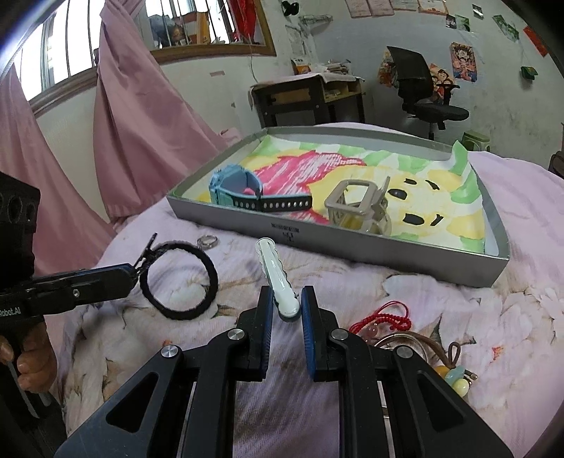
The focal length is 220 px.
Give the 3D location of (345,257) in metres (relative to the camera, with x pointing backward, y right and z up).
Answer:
(-0.157, 0.046, -0.015)

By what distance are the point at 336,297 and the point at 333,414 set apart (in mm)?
75

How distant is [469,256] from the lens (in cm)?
10.4

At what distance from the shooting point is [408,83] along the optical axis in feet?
3.548

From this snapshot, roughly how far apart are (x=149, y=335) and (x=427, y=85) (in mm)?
2060

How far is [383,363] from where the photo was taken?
2.52 inches

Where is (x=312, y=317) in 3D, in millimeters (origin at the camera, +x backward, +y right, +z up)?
(-91, 13, -35)

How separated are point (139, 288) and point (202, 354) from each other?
99 mm

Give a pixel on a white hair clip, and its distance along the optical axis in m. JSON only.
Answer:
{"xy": [277, 277], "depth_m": 0.126}

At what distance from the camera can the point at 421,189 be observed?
0.216 meters

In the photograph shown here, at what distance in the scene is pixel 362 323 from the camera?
0.403 feet

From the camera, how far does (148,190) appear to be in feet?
1.783

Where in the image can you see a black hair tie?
[178,280]

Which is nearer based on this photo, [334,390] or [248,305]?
[334,390]

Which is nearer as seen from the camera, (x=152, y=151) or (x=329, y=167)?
(x=329, y=167)

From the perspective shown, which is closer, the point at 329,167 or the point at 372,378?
the point at 372,378

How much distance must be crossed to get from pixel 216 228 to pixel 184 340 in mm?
127

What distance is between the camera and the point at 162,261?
6.66 inches

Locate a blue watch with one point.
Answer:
(240, 194)

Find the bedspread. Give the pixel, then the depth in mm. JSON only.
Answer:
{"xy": [458, 317], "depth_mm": 97}

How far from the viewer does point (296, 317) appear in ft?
0.366

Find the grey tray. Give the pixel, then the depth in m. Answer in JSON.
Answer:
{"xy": [353, 247], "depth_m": 0.148}
